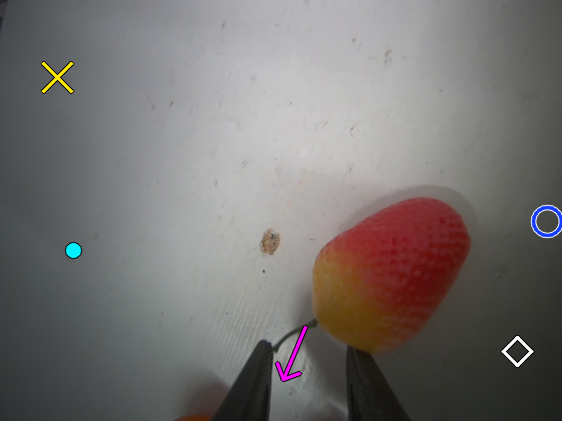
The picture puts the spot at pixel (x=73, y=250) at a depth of 17.1 cm.
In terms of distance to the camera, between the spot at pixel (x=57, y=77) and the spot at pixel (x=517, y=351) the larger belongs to the spot at pixel (x=57, y=77).
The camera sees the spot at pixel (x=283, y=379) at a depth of 11.2 cm.
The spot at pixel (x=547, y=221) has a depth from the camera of 7.9 cm.
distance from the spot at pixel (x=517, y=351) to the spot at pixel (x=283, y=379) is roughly 9.3 cm
